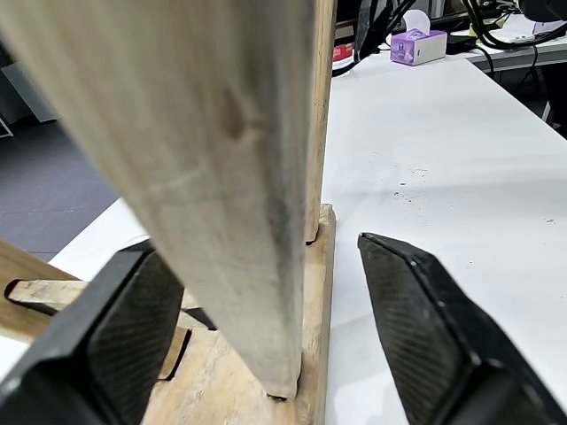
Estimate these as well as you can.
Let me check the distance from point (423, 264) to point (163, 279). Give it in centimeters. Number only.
7.0
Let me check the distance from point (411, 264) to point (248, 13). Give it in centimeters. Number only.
6.2
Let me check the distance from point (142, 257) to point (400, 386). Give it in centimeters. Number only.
7.6
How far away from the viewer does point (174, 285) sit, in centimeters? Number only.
8.2
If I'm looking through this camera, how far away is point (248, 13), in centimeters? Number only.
3.0
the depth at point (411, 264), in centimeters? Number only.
6.7
